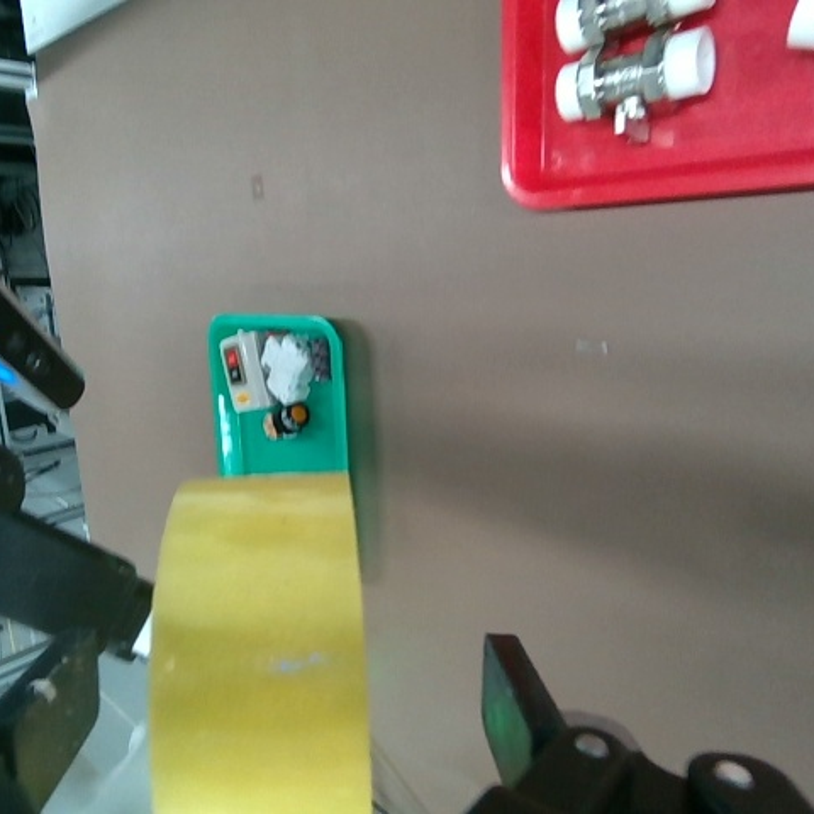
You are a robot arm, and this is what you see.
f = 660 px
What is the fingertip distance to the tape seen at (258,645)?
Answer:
Approx. 1.0cm.
